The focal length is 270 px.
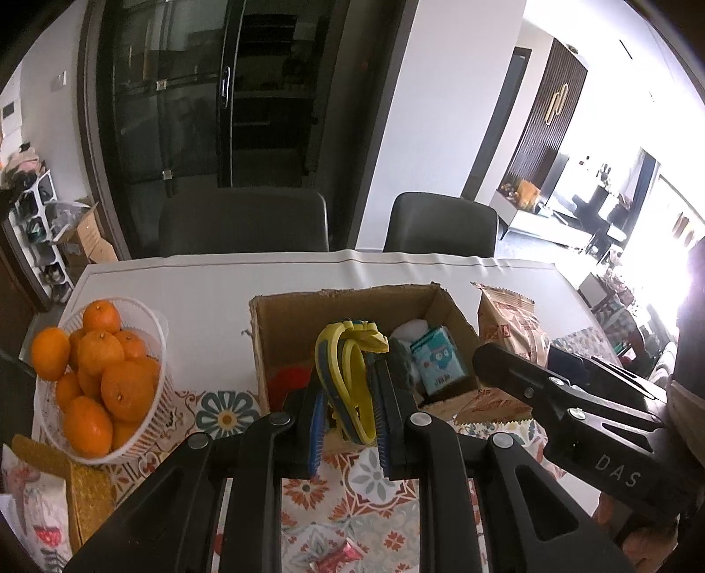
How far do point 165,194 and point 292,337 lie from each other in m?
1.426

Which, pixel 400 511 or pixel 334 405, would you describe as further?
pixel 400 511

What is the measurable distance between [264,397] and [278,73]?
337.0 cm

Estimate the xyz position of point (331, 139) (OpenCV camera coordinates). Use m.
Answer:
(-0.102, -0.891, 1.322)

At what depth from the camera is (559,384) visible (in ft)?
0.268

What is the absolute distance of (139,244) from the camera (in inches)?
52.65

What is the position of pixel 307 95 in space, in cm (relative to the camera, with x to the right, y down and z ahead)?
(-45.9, -225.5, 234.5)

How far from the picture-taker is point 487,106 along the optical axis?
104.3 cm

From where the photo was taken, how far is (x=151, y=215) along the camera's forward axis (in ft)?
4.056

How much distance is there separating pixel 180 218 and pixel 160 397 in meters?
0.375

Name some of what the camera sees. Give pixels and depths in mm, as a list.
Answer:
- teal tissue pack (436,362): 302 mm
- yellow rubbery strap toy (350,375): 110 mm
- open cardboard box (352,304): 313 mm

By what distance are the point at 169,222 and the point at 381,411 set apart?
0.566 meters

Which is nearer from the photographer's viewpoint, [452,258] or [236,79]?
[452,258]

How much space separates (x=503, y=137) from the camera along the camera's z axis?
2134 mm

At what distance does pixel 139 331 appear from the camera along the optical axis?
0.327 meters

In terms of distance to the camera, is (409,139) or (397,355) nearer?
(397,355)

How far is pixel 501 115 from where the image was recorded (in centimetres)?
207.1

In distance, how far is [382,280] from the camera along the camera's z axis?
551 mm
